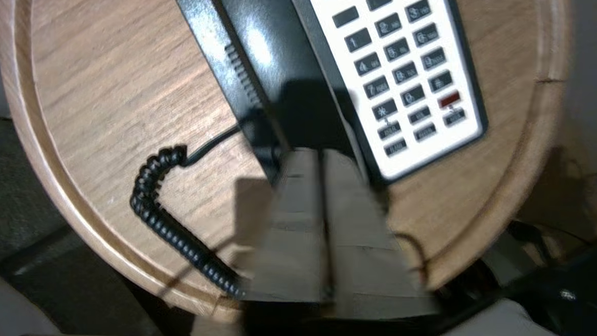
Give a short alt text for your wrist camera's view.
Gripper over a corded desk phone
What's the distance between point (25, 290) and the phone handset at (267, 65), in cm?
59.5 cm
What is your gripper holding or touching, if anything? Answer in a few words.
Possibly the dark phone's edge
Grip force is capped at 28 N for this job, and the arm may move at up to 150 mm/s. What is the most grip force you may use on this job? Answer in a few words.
28 N
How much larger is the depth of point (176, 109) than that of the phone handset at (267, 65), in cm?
5.7 cm
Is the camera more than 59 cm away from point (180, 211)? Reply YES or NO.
NO
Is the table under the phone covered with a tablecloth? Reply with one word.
No
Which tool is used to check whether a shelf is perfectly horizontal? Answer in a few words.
A spirit level
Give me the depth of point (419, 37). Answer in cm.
19.9 cm
